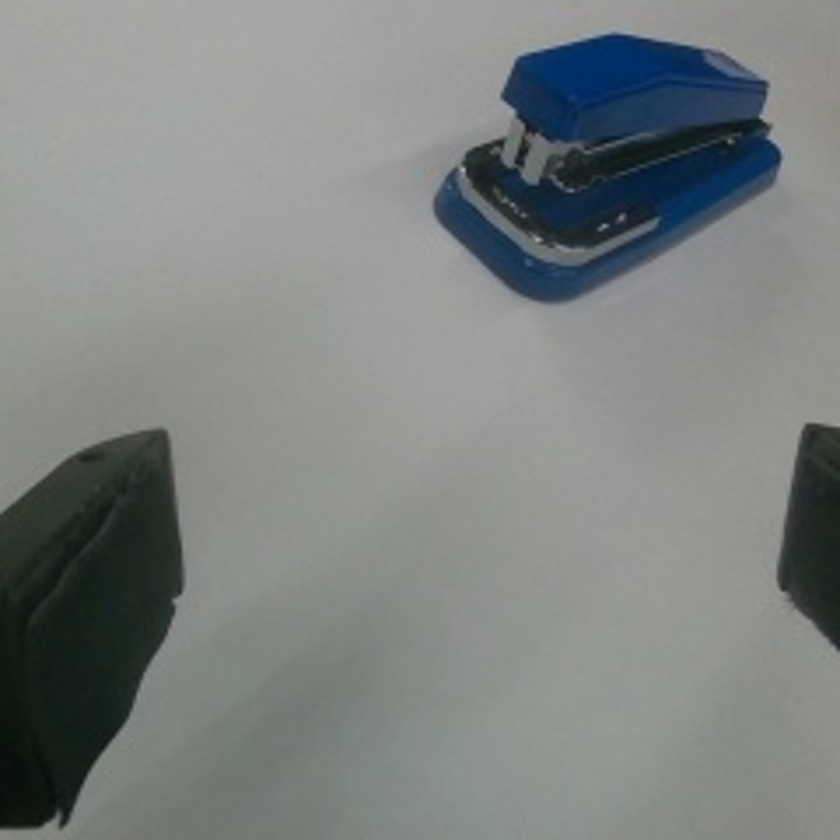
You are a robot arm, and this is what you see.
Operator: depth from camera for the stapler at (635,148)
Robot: 23.2 cm.
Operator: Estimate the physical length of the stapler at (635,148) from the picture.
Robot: 10.9 cm.
